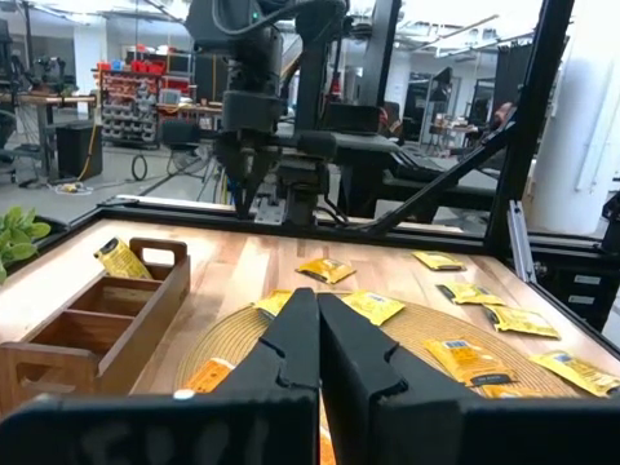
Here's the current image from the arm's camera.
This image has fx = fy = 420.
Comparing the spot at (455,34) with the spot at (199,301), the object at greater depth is the spot at (455,34).
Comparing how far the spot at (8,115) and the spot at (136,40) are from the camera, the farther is the spot at (136,40).
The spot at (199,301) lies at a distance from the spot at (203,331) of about 0.07 m.
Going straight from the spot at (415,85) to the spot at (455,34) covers 0.56 m.
